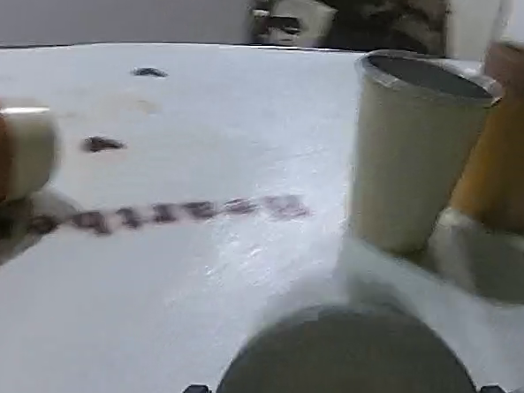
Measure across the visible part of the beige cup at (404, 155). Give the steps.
True span ≈ 12.0 cm
Edges: (375, 246), (435, 61)
Apparent span = √((435 - 375)² + (246 - 61)²) = 194 px
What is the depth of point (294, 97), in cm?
59.6
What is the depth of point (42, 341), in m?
0.262
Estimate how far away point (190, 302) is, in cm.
31.0
